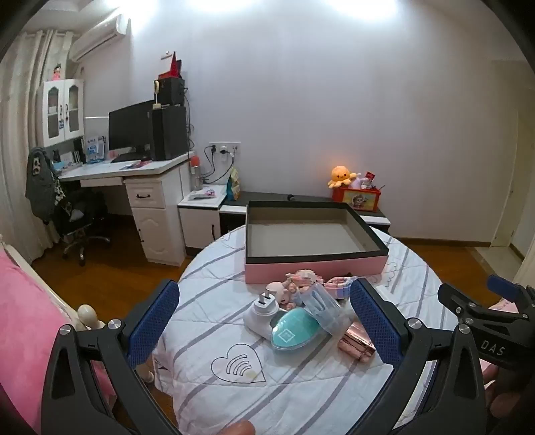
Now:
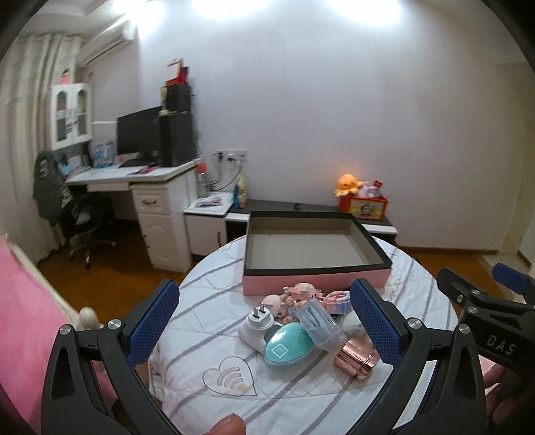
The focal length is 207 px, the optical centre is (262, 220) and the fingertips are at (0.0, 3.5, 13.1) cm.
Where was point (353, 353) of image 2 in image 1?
[356, 335]
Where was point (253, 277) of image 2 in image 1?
[256, 265]
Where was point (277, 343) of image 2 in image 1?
[283, 328]
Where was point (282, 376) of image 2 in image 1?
[289, 361]
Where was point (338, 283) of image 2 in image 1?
[338, 269]
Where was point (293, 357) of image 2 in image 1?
[299, 341]
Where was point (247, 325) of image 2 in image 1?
[253, 311]
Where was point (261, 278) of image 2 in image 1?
[263, 266]
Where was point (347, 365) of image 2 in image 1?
[351, 348]
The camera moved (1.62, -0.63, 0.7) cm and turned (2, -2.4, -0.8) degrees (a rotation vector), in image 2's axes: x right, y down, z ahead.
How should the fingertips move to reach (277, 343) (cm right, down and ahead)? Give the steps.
Same point in image 1: (283, 328)
Lens distortion: large, but it has little effect on this depth
With the camera's turn undone = (283, 328) rotated by (-2, 2.4, 0.8) degrees = (291, 338)
Shift in x = 291 - 277 = 14 px
Pixels from centre = 291 - 262 = 29 px
Depth = (focal length × move right - pixels from centre × move ahead) / shift = (207 × 1.62 - 29 × 0.7) / 14 = (335.34 - 20.3) / 14 = 315.04 / 14 = 22.5 cm
Right of the camera ≈ 1.9 cm
Down from the camera ≈ 15.4 cm
Offset = (right, down, depth) - fingertips = (1.9, 15.4, 22.5) - (0.0, 3.5, 13.1) = (1.9, 11.9, 9.4) cm
Between the fingers? no
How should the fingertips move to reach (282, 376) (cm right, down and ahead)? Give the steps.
Same point in image 1: (289, 361)
Lens distortion: large, but it has little effect on this depth
With the camera's turn undone = (289, 361) rotated by (-2, 2.4, 0.8) degrees = (297, 373)
Shift in x = 297 - 282 = 15 px
Pixels from centre = 297 - 262 = 35 px
Depth = (focal length × move right - pixels from centre × move ahead) / shift = (207 × 1.62 - 35 × 0.7) / 15 = (335.34 - 24.5) / 15 = 310.84 / 15 = 20.7 cm
Right of the camera ≈ 2.5 cm
Down from the camera ≈ 19.9 cm
Offset = (right, down, depth) - fingertips = (2.5, 19.9, 20.7) - (0.0, 3.5, 13.1) = (2.5, 16.4, 7.6) cm
Between the fingers? no
